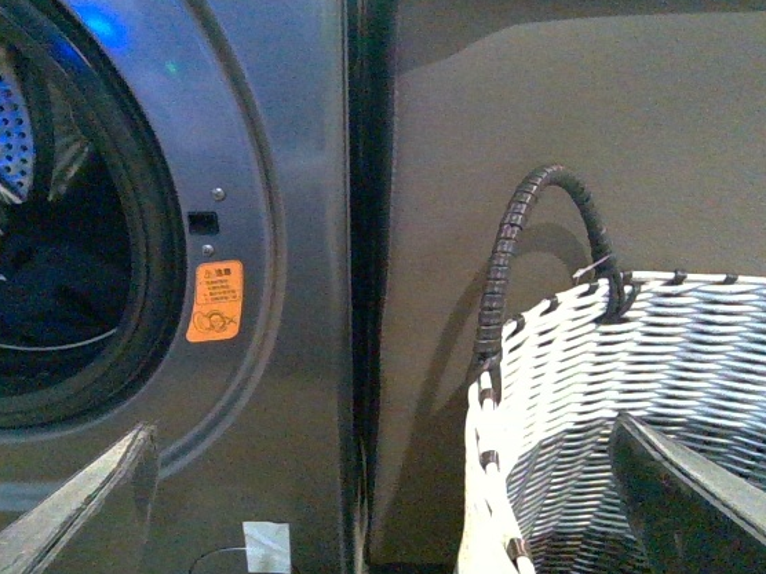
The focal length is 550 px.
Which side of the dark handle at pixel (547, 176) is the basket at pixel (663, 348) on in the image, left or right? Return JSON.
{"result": "right"}
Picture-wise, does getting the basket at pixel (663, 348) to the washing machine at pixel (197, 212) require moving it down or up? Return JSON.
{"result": "up"}
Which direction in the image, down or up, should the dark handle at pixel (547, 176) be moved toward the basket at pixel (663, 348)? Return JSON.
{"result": "down"}
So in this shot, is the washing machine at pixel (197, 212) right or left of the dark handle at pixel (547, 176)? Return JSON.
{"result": "left"}
